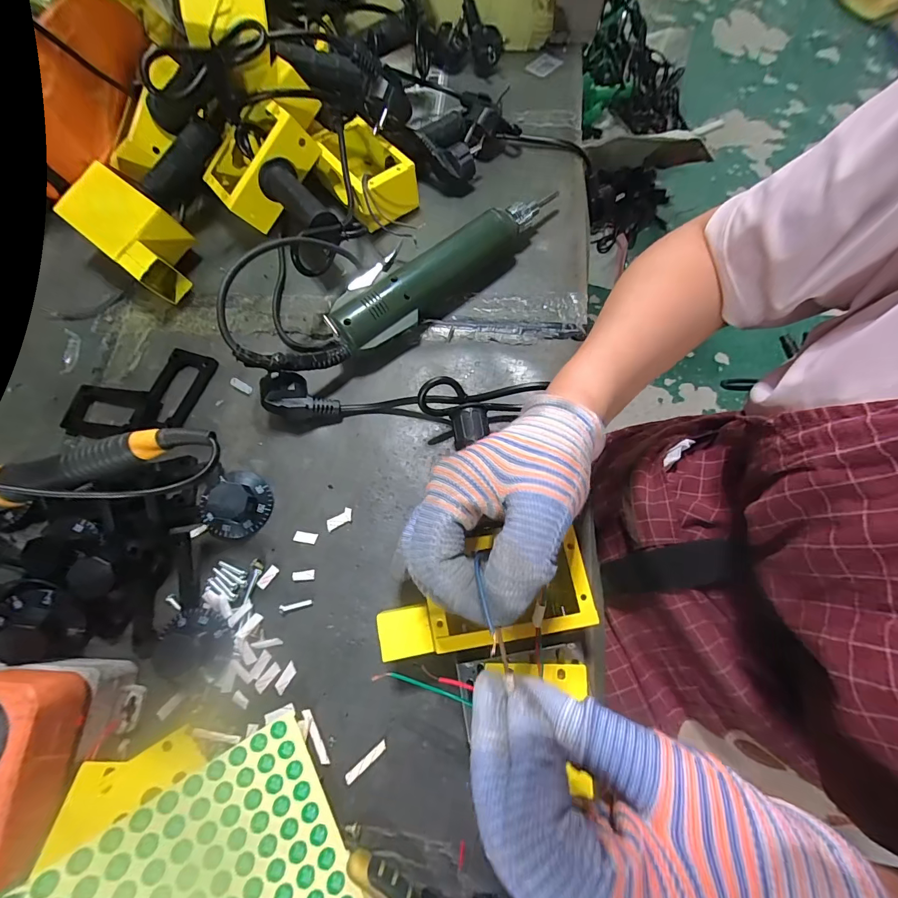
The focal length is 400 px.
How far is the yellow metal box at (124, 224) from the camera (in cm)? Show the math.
Edge pixels: (69, 188), (191, 288)
Actual size parallel to the image plane: about 14.8 cm
Size in pixels = sqrt((191 - 69)^2 + (288 - 188)^2) = 158 px
Distance from the camera = focal length * actual size / size in pixels = 400 * 14.8 / 158 = 37.5 cm
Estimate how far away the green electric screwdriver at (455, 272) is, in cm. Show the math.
Edge pixels: (330, 330), (558, 194)
Actual size parallel to the image plane: about 23.5 cm
Size in pixels = sqrt((558 - 330)^2 + (330 - 194)^2) = 265 px
Distance from the camera = focal length * actual size / size in pixels = 400 * 23.5 / 265 = 35.5 cm
